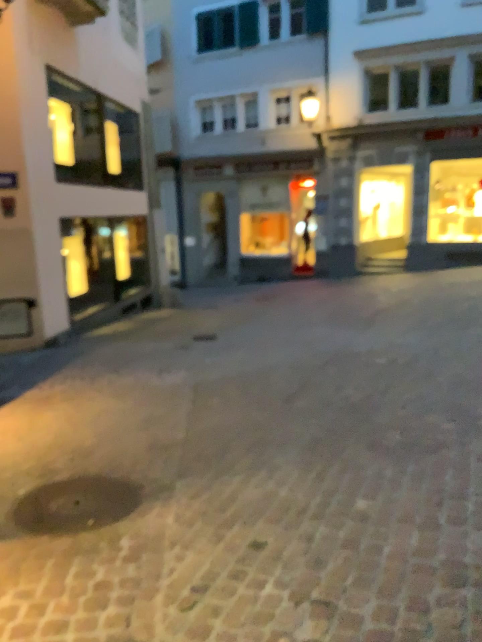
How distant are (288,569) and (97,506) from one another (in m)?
1.23

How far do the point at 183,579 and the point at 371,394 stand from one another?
2613mm

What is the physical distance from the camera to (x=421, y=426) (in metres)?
3.60

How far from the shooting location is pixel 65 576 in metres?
2.31

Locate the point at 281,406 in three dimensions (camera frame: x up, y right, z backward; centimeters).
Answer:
(-76, 34, -445)

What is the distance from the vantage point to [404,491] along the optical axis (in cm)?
275

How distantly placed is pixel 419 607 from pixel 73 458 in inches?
97.6

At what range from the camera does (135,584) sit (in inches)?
88.0

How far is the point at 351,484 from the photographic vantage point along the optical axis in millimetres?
2916

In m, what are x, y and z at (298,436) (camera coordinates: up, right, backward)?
(-0.84, 0.40, -3.73)

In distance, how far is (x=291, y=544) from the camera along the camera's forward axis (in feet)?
7.86

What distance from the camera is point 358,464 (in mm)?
3158

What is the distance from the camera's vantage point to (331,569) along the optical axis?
2.17 metres

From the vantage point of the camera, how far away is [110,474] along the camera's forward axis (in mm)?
3391

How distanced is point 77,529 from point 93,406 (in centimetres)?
215

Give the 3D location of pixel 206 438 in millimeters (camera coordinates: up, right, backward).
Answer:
(-899, -245, -3904)
